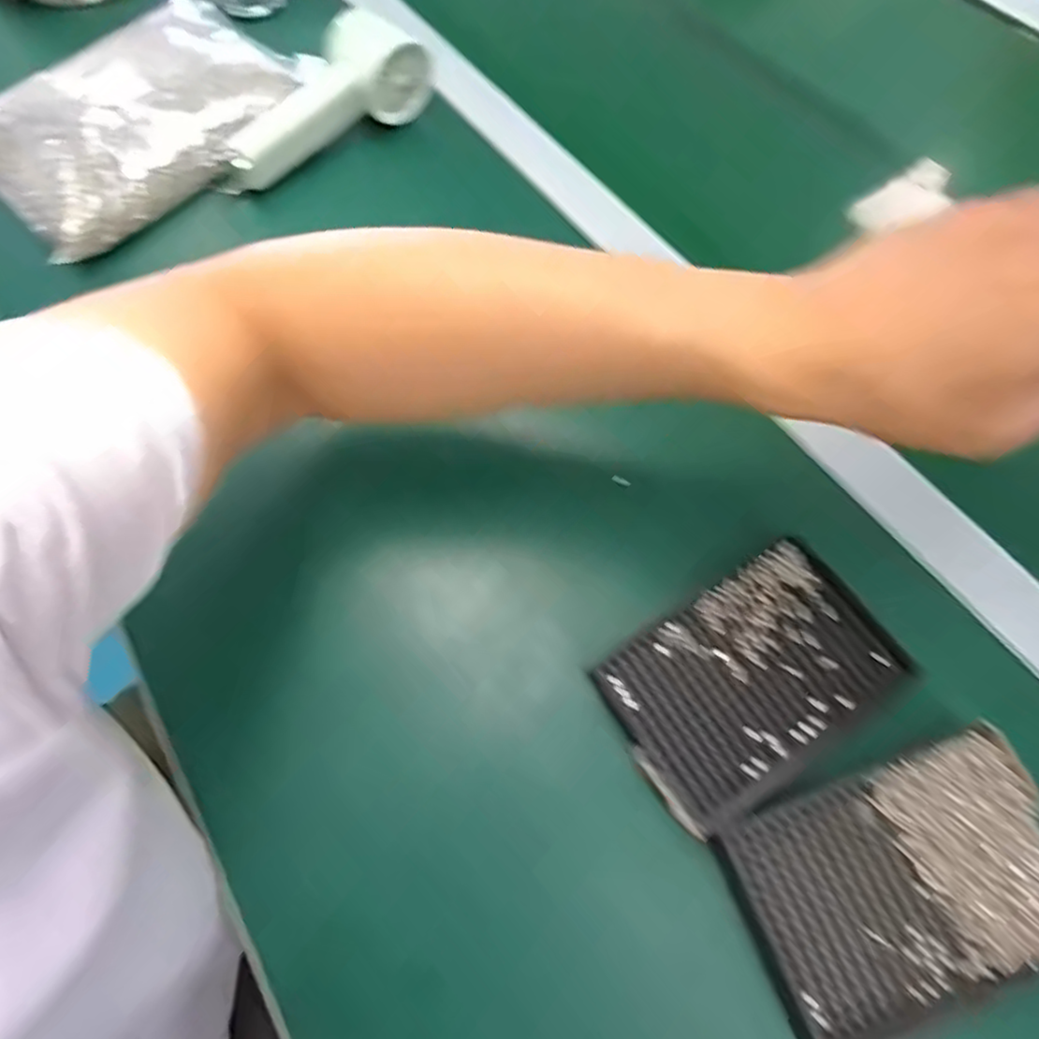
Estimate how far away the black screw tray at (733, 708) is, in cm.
32.7
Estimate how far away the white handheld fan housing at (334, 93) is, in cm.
51.5
